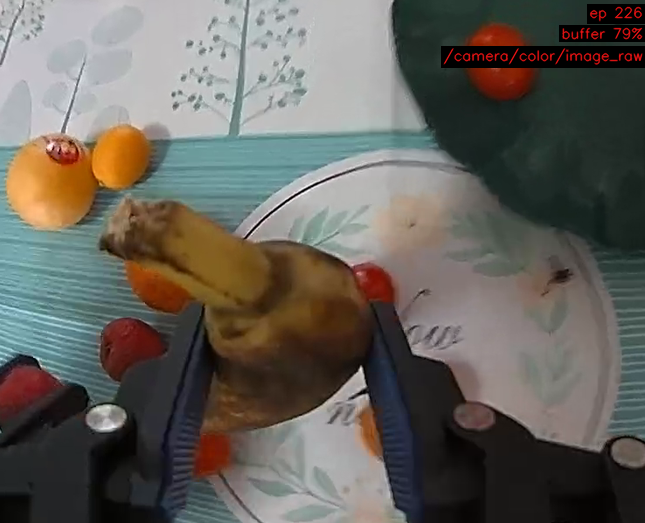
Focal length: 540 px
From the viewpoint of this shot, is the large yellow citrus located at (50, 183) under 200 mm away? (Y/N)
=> N.
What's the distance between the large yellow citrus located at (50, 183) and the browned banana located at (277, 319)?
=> Close to 213 mm.
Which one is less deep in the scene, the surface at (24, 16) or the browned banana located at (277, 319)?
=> The browned banana located at (277, 319) is closest.
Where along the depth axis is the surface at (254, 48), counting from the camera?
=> Looks like 293 mm.
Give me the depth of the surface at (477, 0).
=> It's 253 mm away.
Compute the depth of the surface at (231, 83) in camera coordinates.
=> Maybe 291 mm.
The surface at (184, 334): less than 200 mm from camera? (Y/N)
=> Y.
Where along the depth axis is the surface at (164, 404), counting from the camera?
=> Close to 85 mm.
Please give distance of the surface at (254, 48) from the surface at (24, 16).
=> Around 232 mm, point to point.
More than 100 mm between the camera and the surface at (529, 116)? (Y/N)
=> Y.
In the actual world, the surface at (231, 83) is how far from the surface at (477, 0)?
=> About 147 mm.
